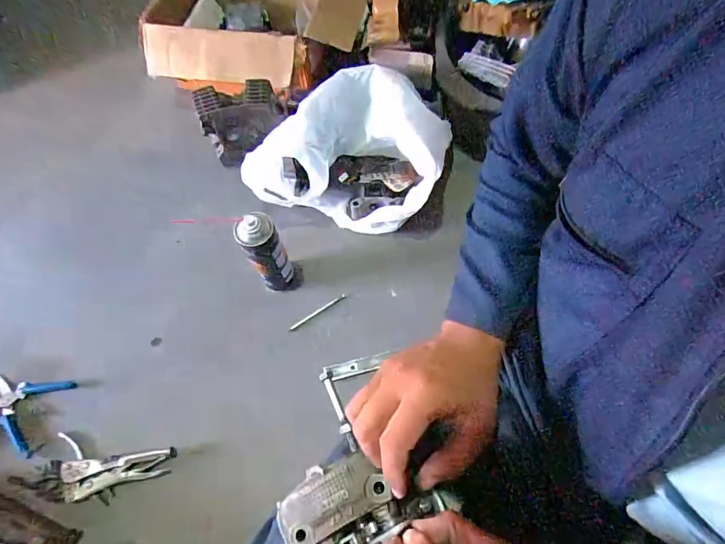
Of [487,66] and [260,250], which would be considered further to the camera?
[487,66]

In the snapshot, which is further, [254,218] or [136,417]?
[136,417]

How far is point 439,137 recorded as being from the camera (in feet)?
2.49

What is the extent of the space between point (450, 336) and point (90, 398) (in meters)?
0.73

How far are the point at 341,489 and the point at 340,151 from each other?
0.66 m

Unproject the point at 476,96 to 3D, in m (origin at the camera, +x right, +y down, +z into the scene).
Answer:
(0.241, -0.370, 0.885)

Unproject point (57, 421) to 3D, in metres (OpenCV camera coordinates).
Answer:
(-0.537, 0.263, 0.773)

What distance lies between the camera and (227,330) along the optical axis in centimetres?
82.8

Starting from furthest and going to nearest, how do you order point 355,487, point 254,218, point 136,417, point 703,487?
point 136,417 → point 254,218 → point 355,487 → point 703,487

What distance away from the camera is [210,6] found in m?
0.99

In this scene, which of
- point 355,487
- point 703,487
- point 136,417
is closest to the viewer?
point 703,487

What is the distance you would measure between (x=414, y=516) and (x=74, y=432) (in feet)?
2.30

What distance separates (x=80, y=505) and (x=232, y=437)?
241 mm

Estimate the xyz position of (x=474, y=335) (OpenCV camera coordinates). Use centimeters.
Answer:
(9.5, 5.3, 35.8)

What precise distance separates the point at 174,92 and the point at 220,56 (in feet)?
0.50

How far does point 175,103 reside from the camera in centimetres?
103.7

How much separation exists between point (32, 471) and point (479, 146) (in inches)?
37.50

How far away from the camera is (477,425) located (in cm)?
32.8

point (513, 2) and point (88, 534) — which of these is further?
point (513, 2)

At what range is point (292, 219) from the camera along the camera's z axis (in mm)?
922

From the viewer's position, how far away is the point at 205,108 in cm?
85.2

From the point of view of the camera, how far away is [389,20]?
0.86m

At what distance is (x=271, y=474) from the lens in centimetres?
76.5
